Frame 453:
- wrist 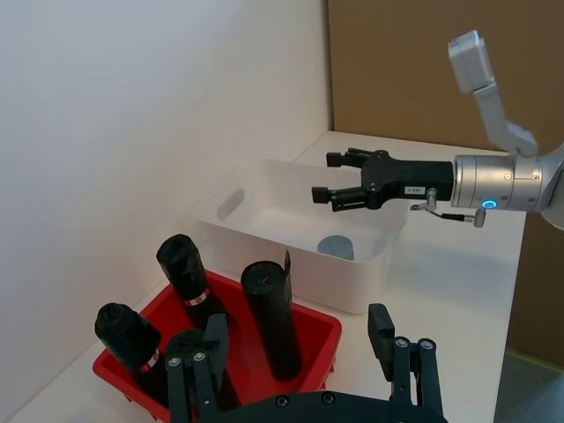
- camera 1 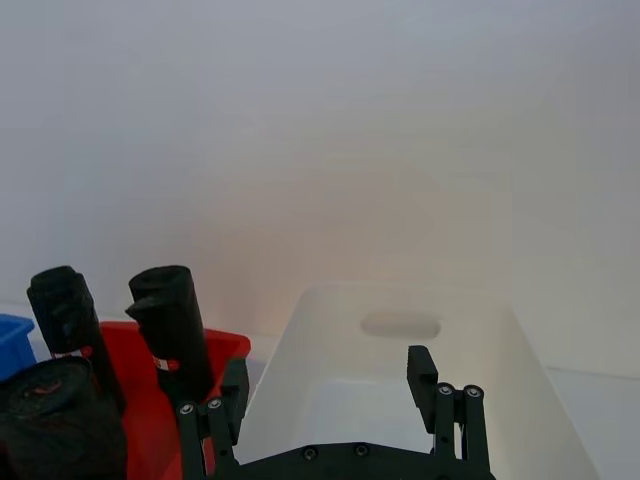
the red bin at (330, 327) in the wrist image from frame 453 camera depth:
0.39 metres
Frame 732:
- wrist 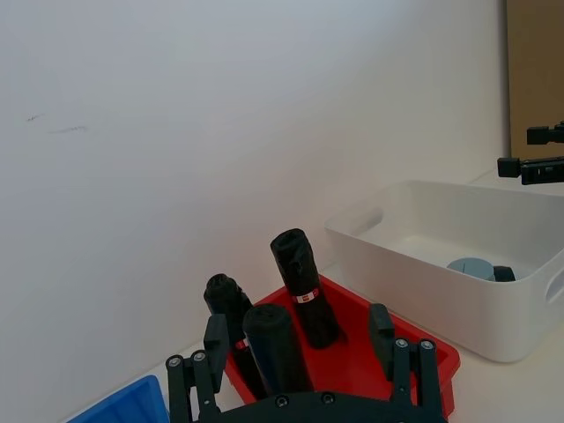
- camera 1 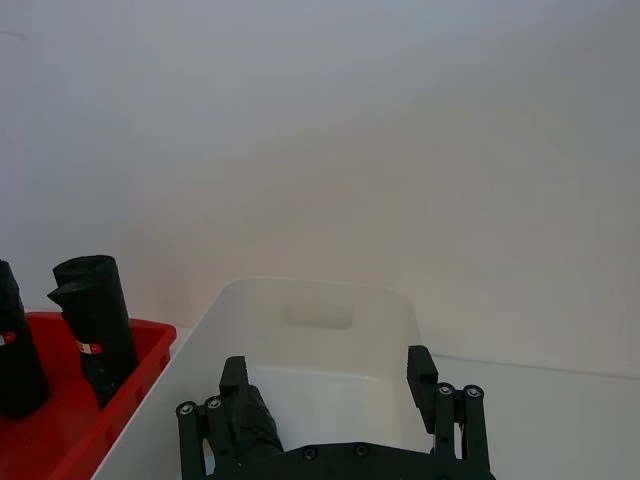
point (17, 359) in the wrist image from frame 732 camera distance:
0.42 metres
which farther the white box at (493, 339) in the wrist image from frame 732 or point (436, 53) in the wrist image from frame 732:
Point (436, 53) in the wrist image from frame 732
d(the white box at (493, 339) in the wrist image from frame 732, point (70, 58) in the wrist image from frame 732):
0.55 metres
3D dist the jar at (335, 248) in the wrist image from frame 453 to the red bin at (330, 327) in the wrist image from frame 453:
0.12 metres
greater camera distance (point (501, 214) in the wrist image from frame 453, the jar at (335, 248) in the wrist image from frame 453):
Point (501, 214) in the wrist image from frame 453
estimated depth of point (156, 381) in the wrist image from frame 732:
0.39 metres
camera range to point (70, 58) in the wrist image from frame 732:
0.40 metres
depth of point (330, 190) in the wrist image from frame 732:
0.61 metres
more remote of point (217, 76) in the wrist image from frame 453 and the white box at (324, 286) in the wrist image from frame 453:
Point (217, 76) in the wrist image from frame 453
